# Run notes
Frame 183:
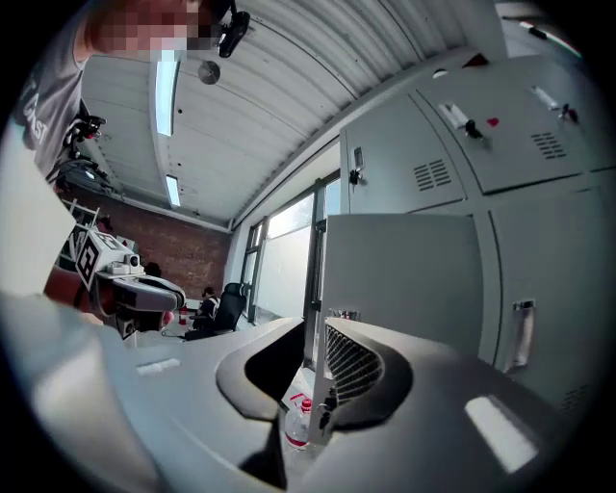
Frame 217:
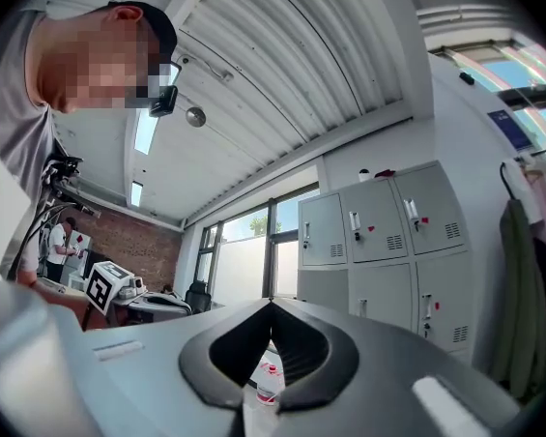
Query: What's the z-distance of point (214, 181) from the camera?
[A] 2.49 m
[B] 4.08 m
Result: [A] 2.49 m
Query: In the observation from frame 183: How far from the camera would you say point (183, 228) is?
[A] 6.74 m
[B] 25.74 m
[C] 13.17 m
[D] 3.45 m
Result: [D] 3.45 m
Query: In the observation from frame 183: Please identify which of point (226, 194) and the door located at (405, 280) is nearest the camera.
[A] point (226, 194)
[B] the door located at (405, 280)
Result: [B] the door located at (405, 280)
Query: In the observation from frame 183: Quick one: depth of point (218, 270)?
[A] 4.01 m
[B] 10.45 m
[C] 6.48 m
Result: [A] 4.01 m
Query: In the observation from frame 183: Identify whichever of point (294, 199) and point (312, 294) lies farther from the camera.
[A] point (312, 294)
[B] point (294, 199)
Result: [B] point (294, 199)
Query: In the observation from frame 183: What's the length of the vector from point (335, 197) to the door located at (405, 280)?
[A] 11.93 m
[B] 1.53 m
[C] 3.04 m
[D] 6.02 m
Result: [B] 1.53 m
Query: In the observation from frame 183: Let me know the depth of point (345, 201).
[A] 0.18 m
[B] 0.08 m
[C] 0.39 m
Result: [C] 0.39 m
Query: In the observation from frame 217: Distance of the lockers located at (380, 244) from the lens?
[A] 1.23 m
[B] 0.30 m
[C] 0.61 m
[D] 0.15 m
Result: [C] 0.61 m
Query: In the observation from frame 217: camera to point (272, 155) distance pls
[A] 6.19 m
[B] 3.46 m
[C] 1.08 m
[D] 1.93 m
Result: [D] 1.93 m
